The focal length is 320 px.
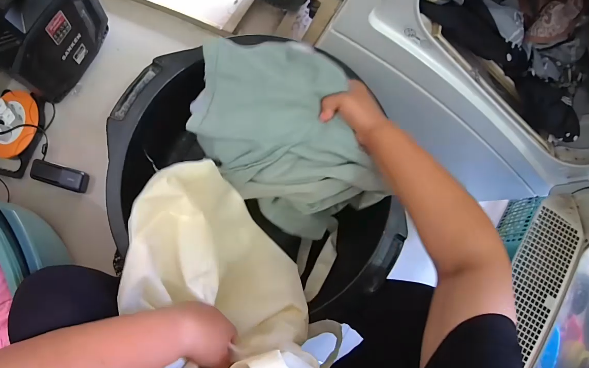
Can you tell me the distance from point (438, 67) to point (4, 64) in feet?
2.739

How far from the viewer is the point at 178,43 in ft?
2.391

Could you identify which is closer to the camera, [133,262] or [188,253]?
[133,262]

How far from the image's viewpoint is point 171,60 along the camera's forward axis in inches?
20.22

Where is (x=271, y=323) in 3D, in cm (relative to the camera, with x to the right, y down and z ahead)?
(-2.6, 19.2, 40.9)

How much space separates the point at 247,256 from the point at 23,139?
0.629 metres

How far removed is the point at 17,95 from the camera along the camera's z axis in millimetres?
555

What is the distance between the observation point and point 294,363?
28.4cm

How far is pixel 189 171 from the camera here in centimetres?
35.9

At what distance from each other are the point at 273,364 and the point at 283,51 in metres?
0.404

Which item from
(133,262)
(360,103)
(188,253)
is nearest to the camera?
(133,262)

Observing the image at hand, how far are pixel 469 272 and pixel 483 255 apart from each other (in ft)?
0.080

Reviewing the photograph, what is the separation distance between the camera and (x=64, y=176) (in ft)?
1.968

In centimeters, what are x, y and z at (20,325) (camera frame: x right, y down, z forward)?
(-30.6, 17.2, 23.6)

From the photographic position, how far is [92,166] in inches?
26.35

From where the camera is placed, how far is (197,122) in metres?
0.435

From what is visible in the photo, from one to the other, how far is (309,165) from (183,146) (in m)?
0.417

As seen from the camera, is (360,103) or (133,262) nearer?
(133,262)

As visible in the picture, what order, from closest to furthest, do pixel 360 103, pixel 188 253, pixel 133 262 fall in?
pixel 133 262, pixel 188 253, pixel 360 103

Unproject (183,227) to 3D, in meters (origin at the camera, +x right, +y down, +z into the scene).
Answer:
(-0.128, 0.051, 0.351)

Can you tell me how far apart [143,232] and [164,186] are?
0.059m

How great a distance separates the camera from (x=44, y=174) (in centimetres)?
59.1
